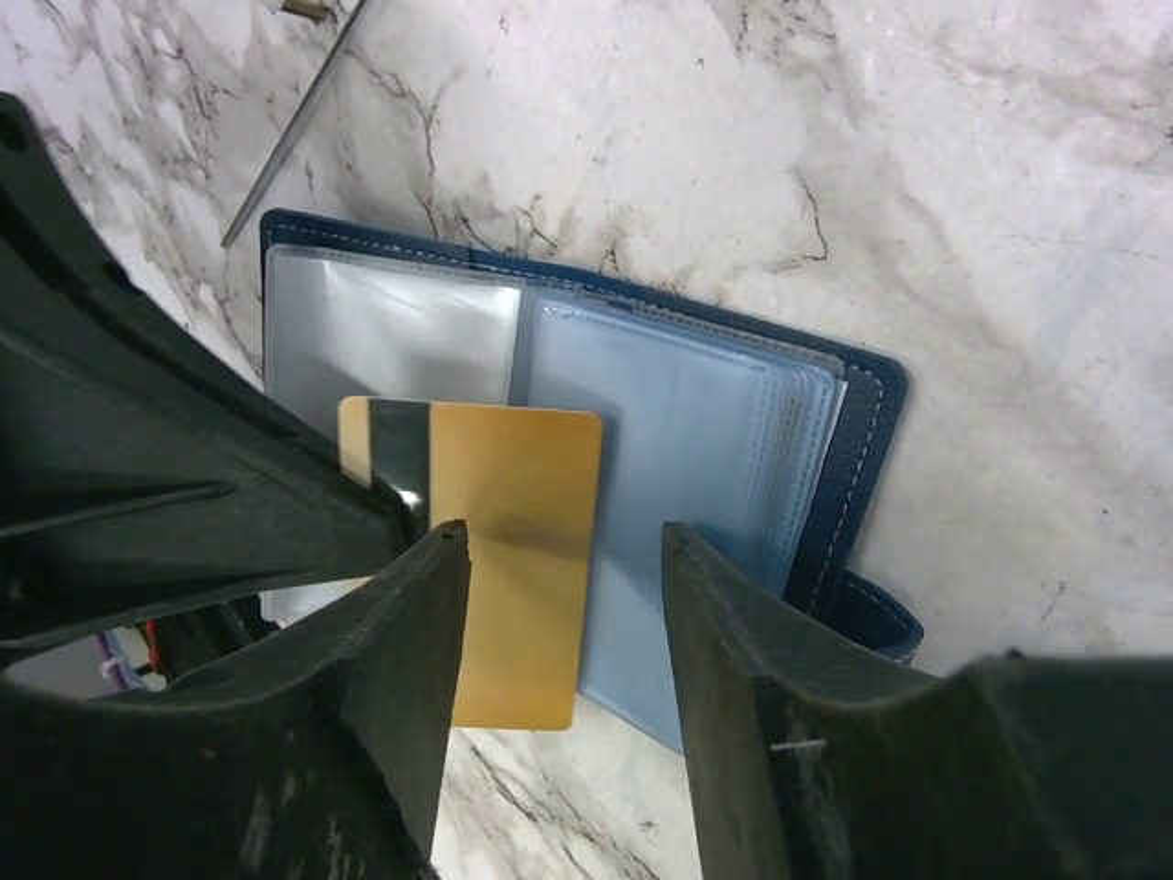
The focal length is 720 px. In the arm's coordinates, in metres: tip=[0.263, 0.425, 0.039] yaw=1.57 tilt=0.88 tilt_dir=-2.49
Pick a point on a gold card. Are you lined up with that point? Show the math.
Gold card: pixel (523, 569)
Where the gripper would land if it went straight down: (583, 530)
Gap right in the picture ~ -0.012 m
Gap up in the picture ~ -0.010 m
Picture right, in the arm's axes = (cos(yaw), sin(yaw)) = (cos(1.57), sin(1.57)) = (0.001, 1.000)
Picture up, in the arm's axes = (-sin(yaw), cos(yaw)) = (-1.000, 0.001)
Move = gap right * picture right + gap up * picture up = -0.012 * (0.001, 1.000) + (-0.010) * (-1.000, 0.001) = (0.010, -0.012) m
Goal = tip + move = (0.263, 0.425) + (0.010, -0.012) = (0.273, 0.413) m
Length of the move = sqrt(0.010**2 + (-0.012)**2) = 0.016 m
Lined up (within 0.02 m)? 0.016 < 0.02, so yes
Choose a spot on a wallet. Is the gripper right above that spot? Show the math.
Wallet: pixel (871, 422)
Where the gripper would land if it went straight down: (583, 530)
Gap right in the picture ~ 0.055 m
Gap up in the picture ~ 0.026 m
Picture right, in the arm's axes = (cos(yaw), sin(yaw)) = (cos(1.57), sin(1.57)) = (0.001, 1.000)
Picture up, in the arm's axes = (-sin(yaw), cos(yaw)) = (-1.000, 0.001)
Move = gap right * picture right + gap up * picture up = 0.055 * (0.001, 1.000) + 0.026 * (-1.000, 0.001) = (-0.026, 0.055) m
Goal = tip + move = (0.263, 0.425) + (-0.026, 0.055) = (0.237, 0.480) m
Length of the move = sqrt((-0.026)**2 + 0.055**2) = 0.061 m
Lined up (within 0.02 m)? 0.061 >= 0.02, so no
